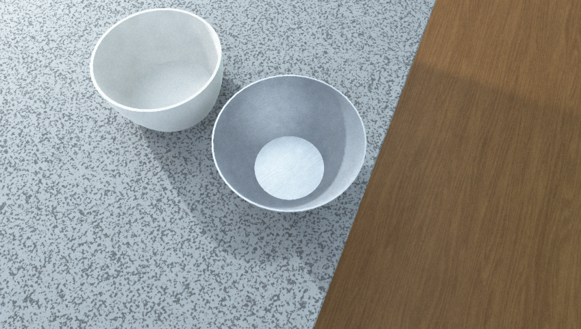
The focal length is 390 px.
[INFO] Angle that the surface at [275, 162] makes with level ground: 0 degrees
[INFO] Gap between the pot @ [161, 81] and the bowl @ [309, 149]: 36 mm
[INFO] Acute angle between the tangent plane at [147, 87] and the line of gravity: 90 degrees
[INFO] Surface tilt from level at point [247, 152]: 57 degrees
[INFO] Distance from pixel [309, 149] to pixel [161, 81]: 254 mm
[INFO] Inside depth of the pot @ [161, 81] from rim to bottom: 84 mm
